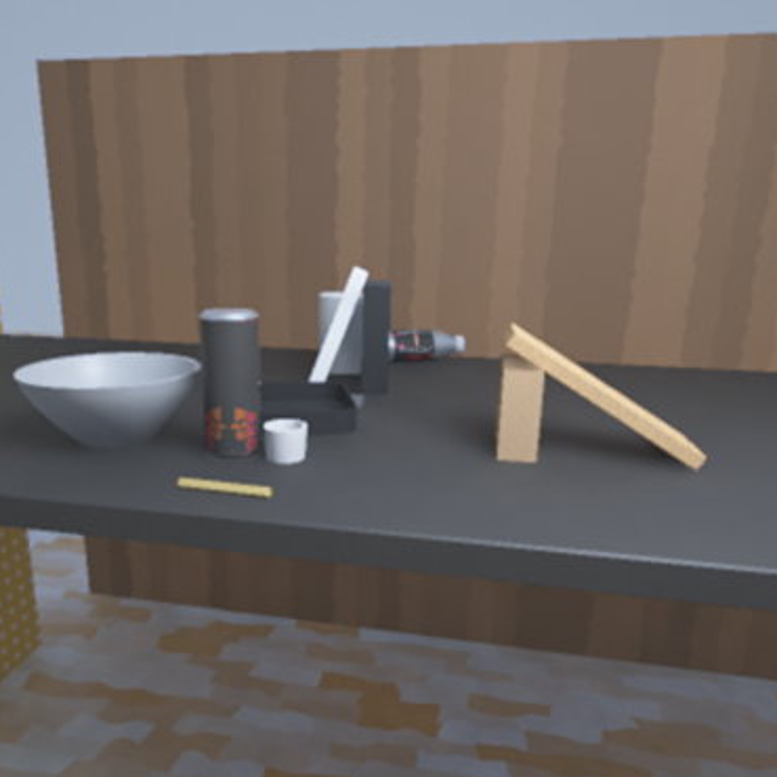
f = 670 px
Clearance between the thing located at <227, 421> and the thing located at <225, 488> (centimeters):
7.1
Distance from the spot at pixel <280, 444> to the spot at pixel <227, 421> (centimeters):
5.3
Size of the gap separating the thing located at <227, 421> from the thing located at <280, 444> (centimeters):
0.8
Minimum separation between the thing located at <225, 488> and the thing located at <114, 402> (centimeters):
9.7
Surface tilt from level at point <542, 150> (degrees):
90
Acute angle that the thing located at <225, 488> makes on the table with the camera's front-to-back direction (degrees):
79
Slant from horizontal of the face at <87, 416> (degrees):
54
